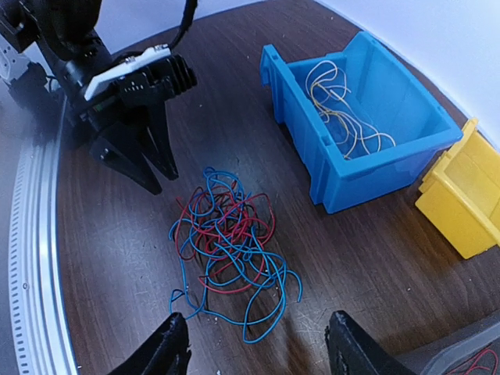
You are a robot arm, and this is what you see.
To avoid the blue plastic bin at (387,94), the gripper should sidestep left.
The smaller yellow bin at (458,199) is, relative to the gripper in this image, on the right.
Vertical direction of the blue plastic bin at (387,94) from the smaller yellow bin at (458,199) in the frame: up
